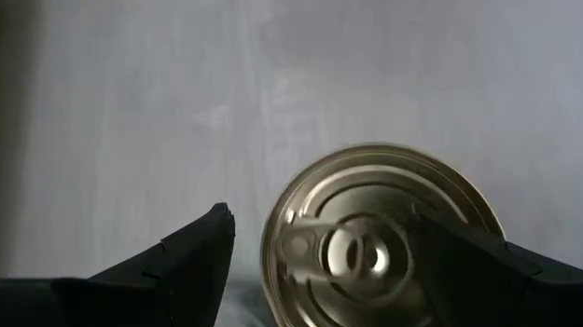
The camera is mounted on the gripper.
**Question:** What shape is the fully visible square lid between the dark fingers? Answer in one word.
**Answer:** Round

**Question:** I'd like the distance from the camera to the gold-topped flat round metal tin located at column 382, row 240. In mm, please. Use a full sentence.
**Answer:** In camera coordinates, the gold-topped flat round metal tin located at column 382, row 240 has a depth of 109 millimeters.

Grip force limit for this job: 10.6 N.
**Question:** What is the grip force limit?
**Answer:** 10.6 N

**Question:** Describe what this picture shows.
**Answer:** A metal can with a pull tab sits on a plain grey surface, with black gripper fingers on either side of the view.

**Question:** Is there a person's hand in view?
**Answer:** No, there isn't.

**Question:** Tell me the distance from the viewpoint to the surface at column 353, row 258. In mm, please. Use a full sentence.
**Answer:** The surface at column 353, row 258 sits 110 millimeters from the camera.

